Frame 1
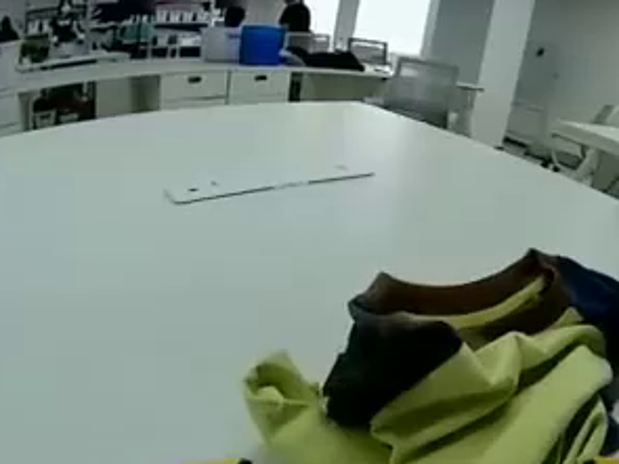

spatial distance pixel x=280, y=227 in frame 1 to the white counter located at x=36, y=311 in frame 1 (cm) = 25
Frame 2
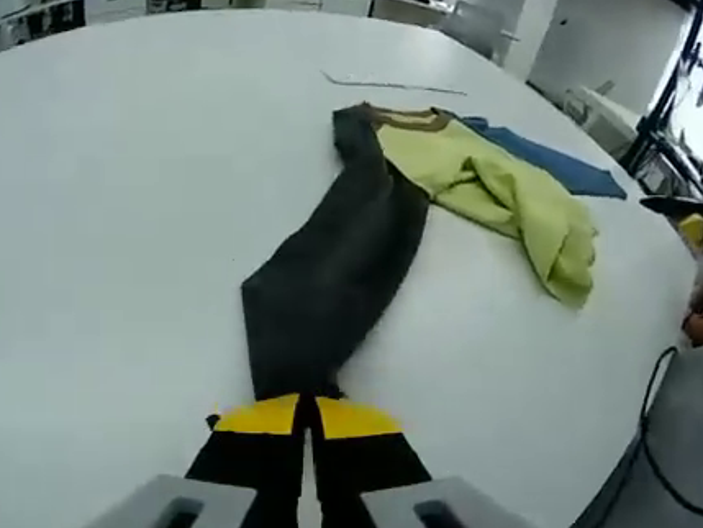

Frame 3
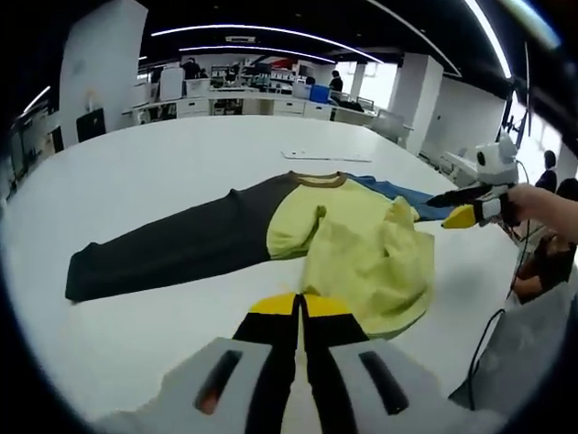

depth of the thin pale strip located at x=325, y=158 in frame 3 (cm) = 51
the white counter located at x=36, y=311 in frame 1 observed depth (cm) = 30
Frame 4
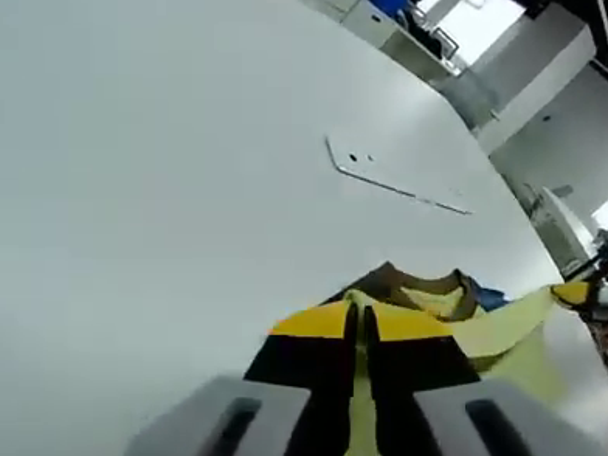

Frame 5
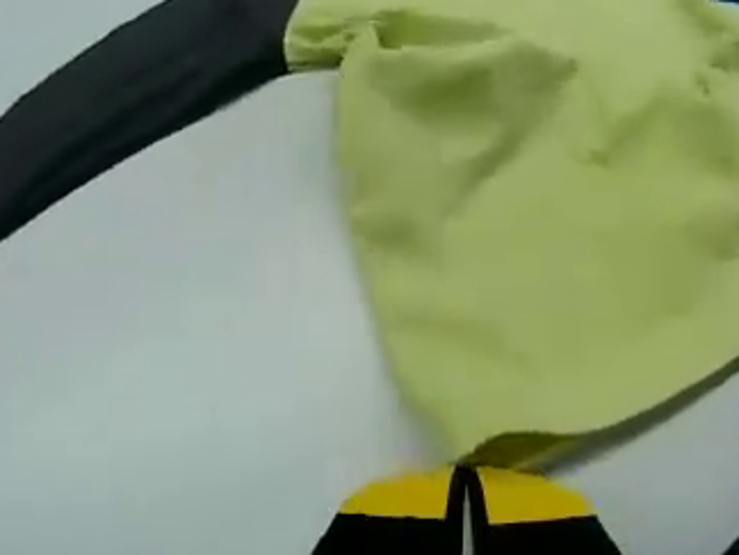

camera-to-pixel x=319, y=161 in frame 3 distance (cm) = 49
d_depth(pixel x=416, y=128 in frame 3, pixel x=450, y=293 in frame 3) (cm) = 296
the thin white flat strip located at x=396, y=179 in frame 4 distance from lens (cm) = 38
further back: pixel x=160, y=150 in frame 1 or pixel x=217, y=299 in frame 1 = pixel x=160, y=150 in frame 1
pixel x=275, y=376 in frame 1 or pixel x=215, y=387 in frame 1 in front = pixel x=275, y=376 in frame 1
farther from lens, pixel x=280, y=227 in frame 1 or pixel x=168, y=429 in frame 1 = pixel x=280, y=227 in frame 1
